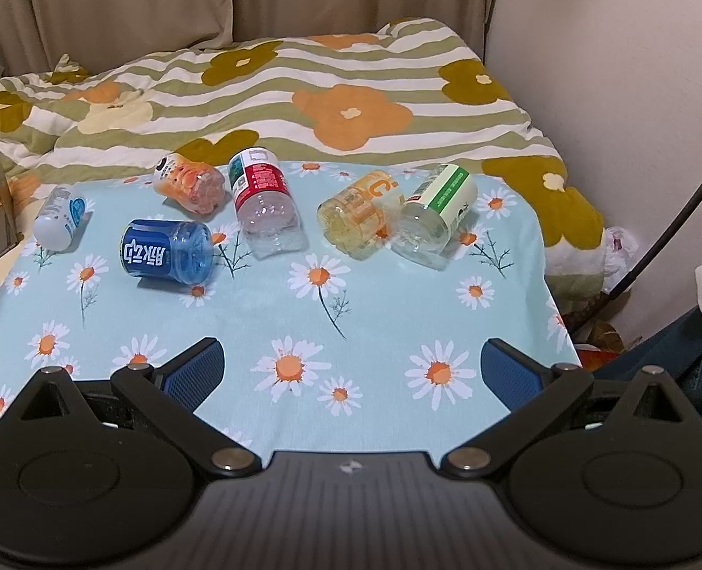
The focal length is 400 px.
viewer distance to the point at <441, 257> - 42 centimeters
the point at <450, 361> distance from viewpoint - 36 centimeters
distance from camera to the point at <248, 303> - 39 centimeters
